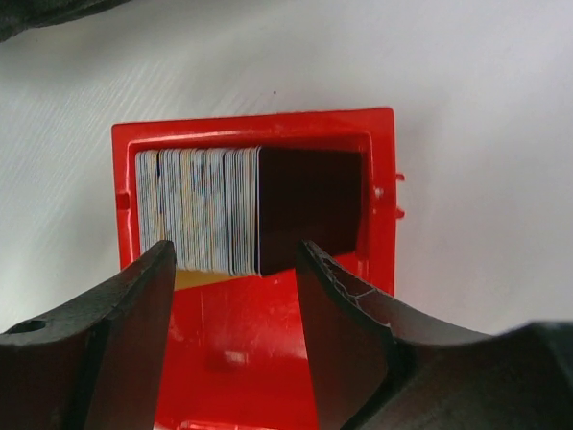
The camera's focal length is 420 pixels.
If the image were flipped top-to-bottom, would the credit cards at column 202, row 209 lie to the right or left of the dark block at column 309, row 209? left
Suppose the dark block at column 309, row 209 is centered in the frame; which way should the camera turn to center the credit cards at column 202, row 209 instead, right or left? left
